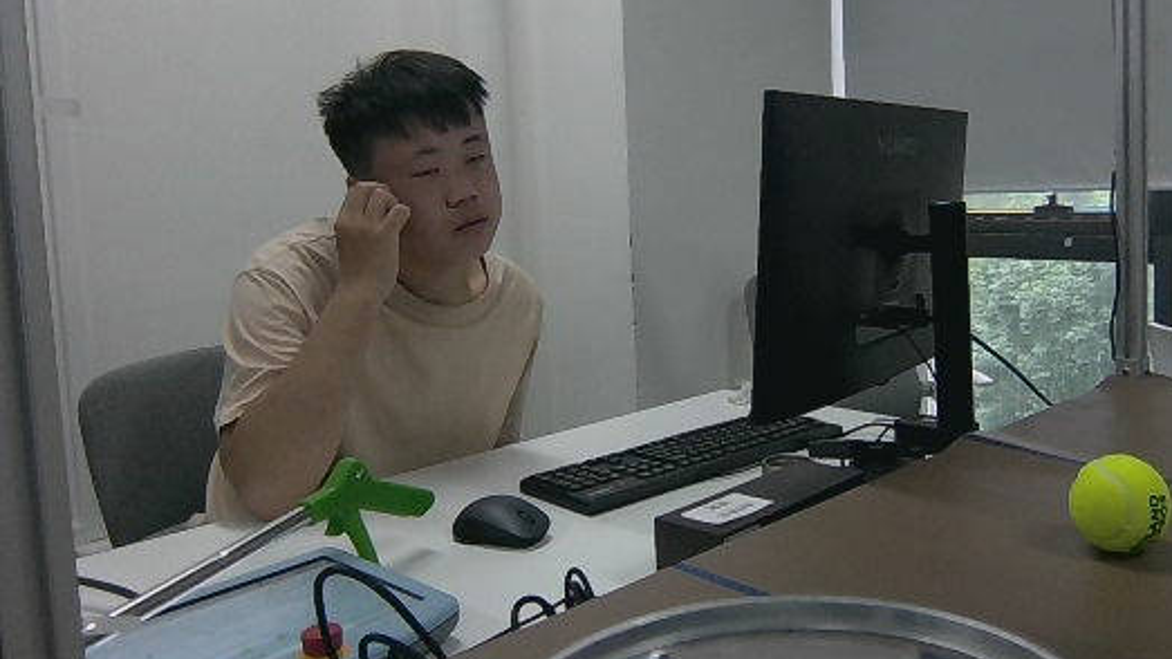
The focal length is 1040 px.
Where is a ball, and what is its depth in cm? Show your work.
Pixel: (1123, 509)
Endpoints: (1078, 529), (1159, 476)
Size in pixels = √((1159 - 1078)² + (529 - 476)²) = 97 px
Real size ≈ 6.6 cm
Depth = focal length · real size / size in pixels = 1040 · 6.6 / 97 = 70.8 cm
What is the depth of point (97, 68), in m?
2.15
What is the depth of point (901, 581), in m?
0.69
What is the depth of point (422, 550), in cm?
106.2
